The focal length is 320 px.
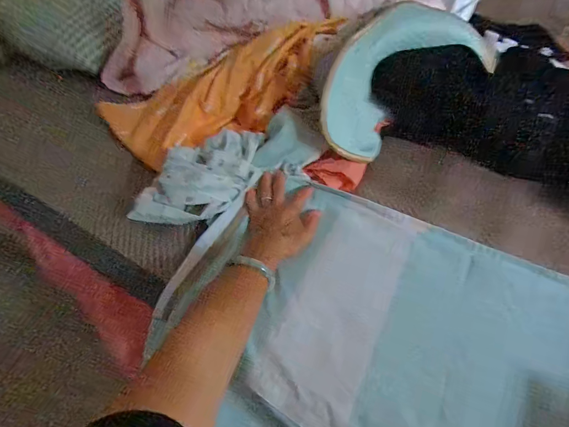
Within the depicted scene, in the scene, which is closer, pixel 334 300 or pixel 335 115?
pixel 334 300

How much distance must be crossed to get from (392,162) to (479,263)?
24.8 cm

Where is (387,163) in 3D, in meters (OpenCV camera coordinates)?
(0.200, -0.098, 0.631)

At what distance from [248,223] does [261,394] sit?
24.8cm

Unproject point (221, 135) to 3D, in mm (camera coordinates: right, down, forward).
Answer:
(-114, -142, 592)

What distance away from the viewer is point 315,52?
62.4 cm

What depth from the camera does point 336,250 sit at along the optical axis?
49.8cm

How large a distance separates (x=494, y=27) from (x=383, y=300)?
0.811 meters

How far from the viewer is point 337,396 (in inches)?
14.36

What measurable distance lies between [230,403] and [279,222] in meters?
0.258

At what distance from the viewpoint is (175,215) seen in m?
0.505

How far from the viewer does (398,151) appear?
65.8cm

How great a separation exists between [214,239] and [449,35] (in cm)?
59.2

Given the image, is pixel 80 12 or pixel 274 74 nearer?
pixel 274 74

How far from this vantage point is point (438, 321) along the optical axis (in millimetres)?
429

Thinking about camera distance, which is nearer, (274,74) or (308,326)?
(308,326)

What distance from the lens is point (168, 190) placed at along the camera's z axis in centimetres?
51.3

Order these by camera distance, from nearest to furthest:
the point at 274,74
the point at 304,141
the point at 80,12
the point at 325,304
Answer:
1. the point at 325,304
2. the point at 304,141
3. the point at 274,74
4. the point at 80,12

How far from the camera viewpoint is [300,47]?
651 millimetres

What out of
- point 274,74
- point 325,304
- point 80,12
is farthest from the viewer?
point 80,12

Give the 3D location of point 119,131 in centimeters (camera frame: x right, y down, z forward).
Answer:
(-36.8, -18.3, 72.4)

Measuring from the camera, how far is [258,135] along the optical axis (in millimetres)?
598

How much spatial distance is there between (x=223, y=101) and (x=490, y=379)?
0.635m
